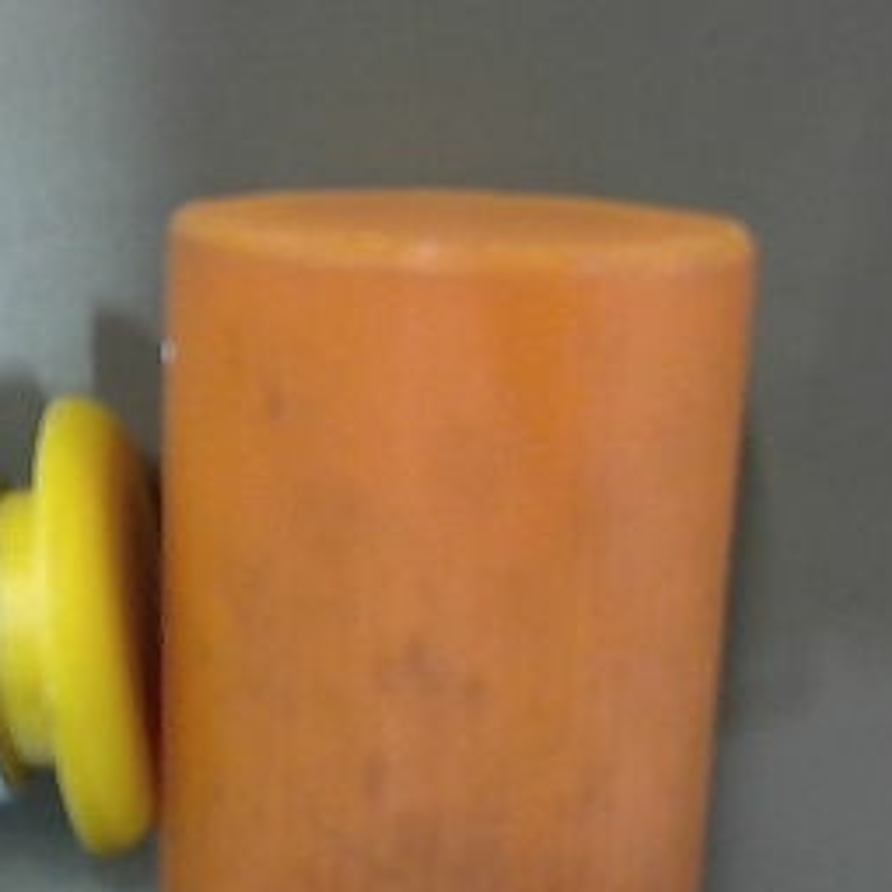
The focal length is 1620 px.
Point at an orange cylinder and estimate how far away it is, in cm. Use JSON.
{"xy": [459, 404], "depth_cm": 11.2}
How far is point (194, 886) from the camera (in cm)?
13.0
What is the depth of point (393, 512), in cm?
11.4
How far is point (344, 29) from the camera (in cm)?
18.6
